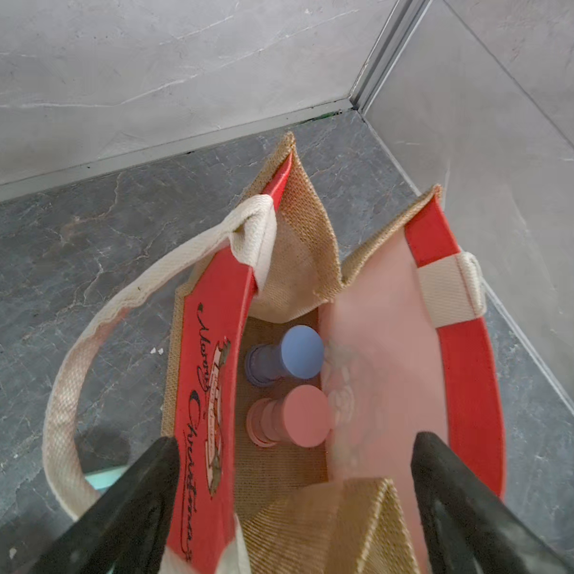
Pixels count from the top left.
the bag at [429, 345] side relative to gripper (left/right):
Right.
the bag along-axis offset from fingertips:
10.1 centimeters.
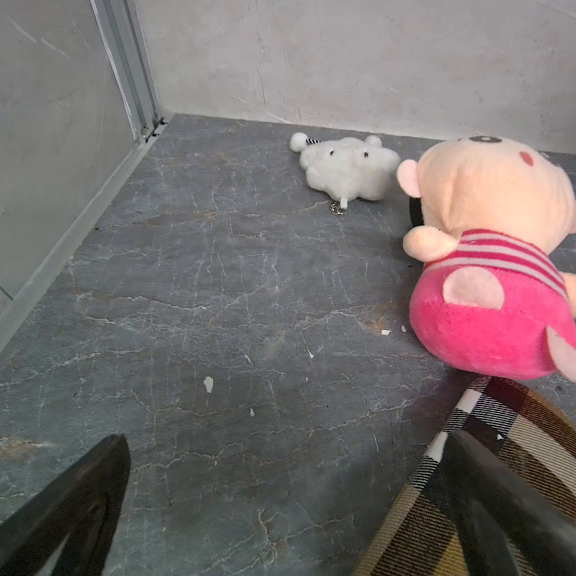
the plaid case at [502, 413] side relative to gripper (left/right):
Right.
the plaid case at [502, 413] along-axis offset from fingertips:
6.0 centimeters.
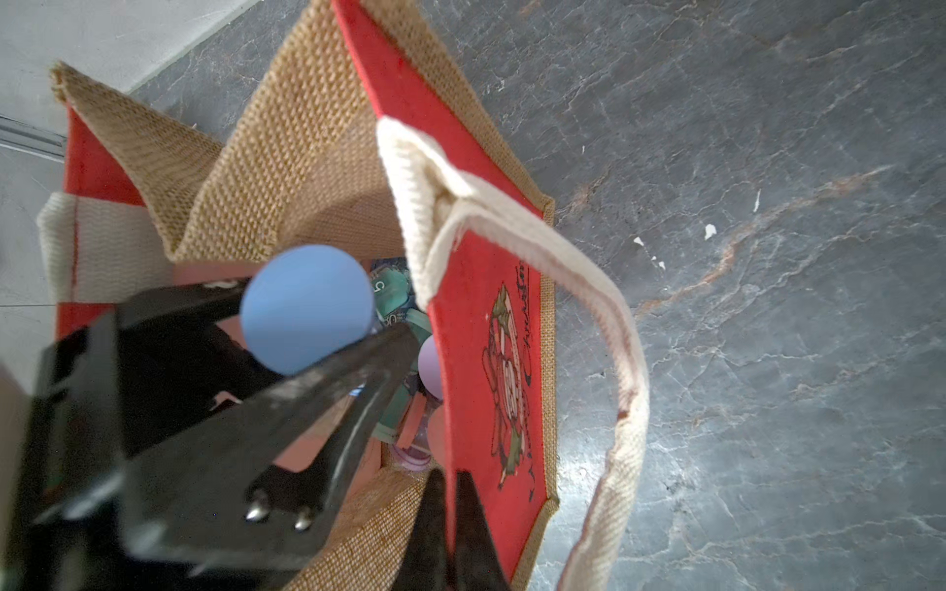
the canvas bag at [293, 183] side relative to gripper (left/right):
Left.
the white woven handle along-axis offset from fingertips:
0.5 centimeters.
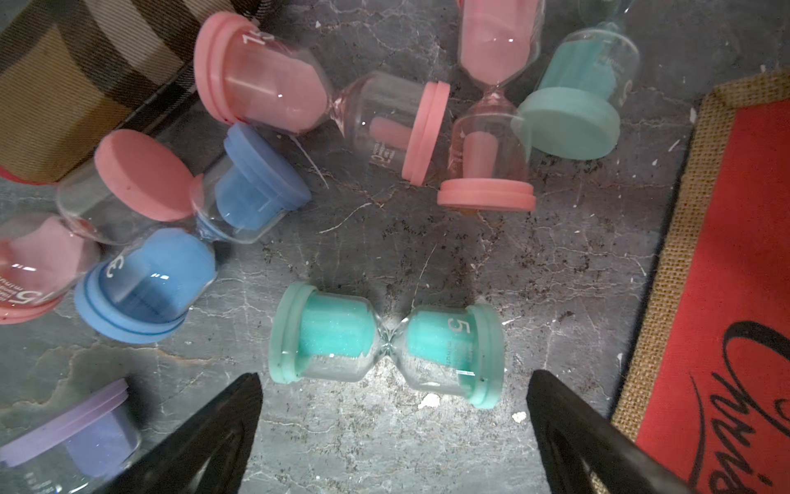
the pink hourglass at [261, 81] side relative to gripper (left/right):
Left.
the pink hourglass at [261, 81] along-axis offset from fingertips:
7.6 centimeters.
